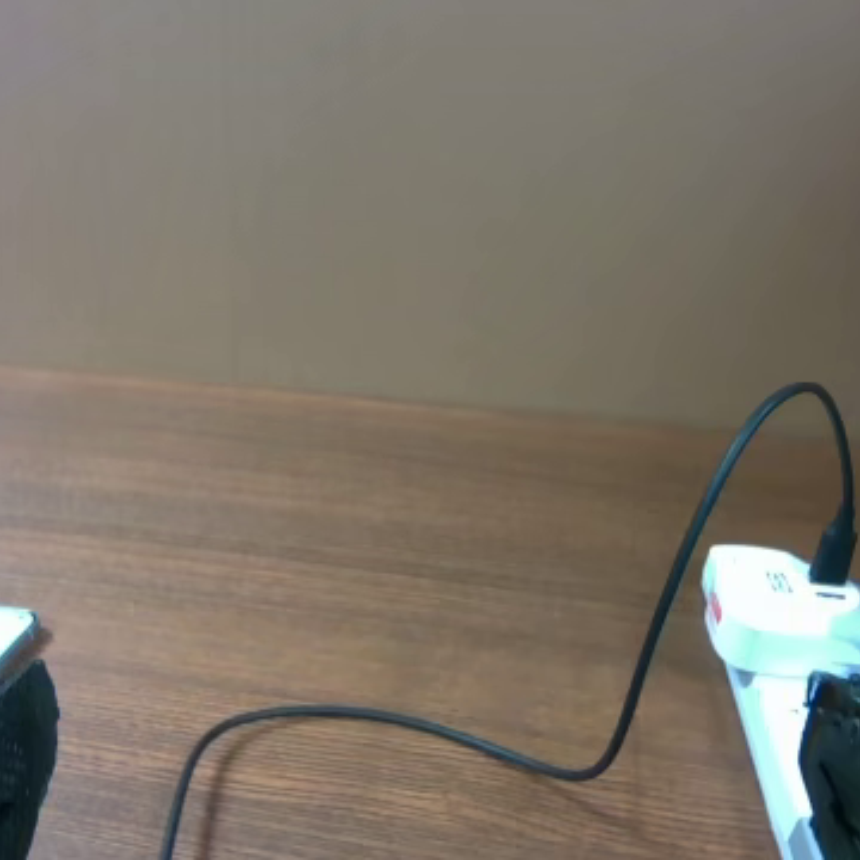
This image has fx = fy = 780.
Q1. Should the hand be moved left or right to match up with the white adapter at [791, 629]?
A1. right

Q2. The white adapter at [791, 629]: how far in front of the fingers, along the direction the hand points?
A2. 0.192 m

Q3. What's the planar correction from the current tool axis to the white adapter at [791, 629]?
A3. 0.152 m to the right, then 0.143 m down

